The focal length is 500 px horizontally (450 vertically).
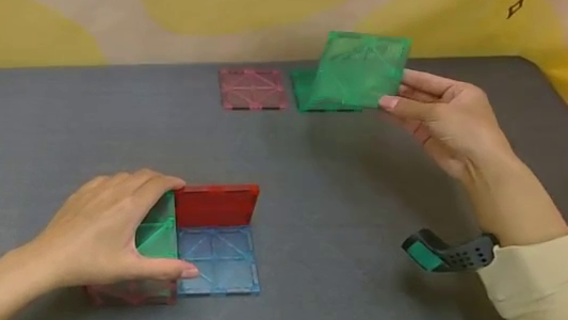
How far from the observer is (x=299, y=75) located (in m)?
0.670

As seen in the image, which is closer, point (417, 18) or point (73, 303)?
point (73, 303)

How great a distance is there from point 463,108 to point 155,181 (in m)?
0.259

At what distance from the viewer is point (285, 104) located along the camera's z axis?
0.632m

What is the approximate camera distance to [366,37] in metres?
0.517

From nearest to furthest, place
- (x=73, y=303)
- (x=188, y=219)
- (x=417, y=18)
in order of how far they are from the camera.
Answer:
1. (x=73, y=303)
2. (x=188, y=219)
3. (x=417, y=18)

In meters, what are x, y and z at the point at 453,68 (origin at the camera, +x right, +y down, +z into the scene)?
(0.232, -0.143, 0.796)

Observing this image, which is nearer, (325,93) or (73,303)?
(73,303)

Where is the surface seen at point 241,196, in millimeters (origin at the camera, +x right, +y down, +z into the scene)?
(-37, 36, 454)

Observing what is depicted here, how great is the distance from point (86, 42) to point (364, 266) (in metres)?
0.423

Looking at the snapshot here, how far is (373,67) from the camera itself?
1.687ft

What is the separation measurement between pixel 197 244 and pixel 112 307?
10.3 cm

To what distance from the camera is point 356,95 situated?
519mm

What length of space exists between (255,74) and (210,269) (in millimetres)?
302

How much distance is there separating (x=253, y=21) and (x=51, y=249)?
0.404 m

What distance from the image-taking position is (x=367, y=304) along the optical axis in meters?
0.480

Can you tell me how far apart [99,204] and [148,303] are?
4.87 inches

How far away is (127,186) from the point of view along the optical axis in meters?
0.386

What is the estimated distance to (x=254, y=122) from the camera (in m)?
0.605

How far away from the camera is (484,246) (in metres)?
0.432

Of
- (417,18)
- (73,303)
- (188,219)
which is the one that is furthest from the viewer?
(417,18)

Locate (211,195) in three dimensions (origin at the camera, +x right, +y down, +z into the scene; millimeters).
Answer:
(-63, 35, 444)

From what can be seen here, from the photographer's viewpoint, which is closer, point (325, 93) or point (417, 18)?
point (325, 93)
